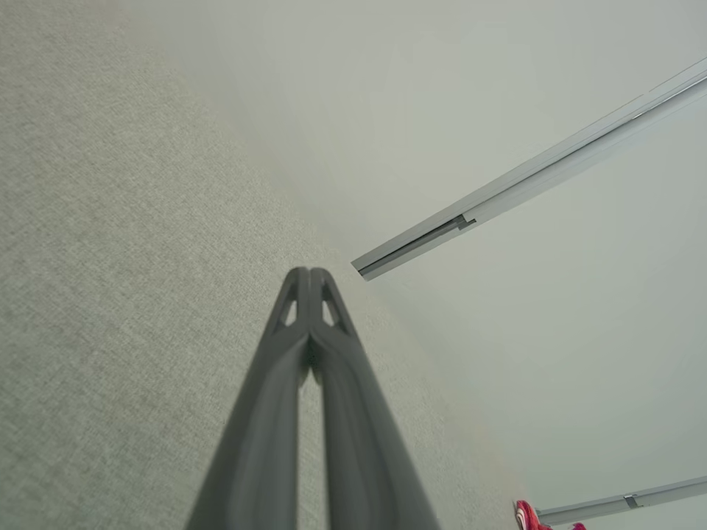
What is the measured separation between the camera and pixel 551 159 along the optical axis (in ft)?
2.169

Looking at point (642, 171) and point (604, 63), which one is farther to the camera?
point (642, 171)

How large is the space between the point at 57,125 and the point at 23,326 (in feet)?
0.404

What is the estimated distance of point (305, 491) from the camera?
0.203m

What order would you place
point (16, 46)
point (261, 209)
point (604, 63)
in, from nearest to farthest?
point (16, 46)
point (261, 209)
point (604, 63)

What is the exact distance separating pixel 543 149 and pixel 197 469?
701mm

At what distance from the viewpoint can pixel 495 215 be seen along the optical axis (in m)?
0.725

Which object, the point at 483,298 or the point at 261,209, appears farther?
the point at 483,298

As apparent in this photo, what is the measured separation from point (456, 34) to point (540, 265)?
0.468 metres

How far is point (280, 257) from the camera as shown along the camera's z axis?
0.305 metres

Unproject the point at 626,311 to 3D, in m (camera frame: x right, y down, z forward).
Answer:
(0.571, 0.096, 0.800)

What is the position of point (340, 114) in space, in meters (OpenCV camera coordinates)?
(-0.024, -0.273, 0.643)

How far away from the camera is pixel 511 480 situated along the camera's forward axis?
53.5cm

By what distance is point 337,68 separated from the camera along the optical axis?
0.604 m

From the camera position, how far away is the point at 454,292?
82.2 centimetres

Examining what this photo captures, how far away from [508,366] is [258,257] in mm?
816

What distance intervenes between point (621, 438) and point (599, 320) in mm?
413

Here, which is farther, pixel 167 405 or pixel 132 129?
pixel 132 129

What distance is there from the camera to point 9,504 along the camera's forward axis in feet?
0.339

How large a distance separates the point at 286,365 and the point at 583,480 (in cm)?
137.8

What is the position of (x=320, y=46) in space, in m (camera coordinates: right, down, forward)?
(-0.055, -0.370, 0.589)

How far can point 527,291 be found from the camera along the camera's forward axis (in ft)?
2.627

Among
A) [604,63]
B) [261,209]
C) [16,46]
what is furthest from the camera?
[604,63]
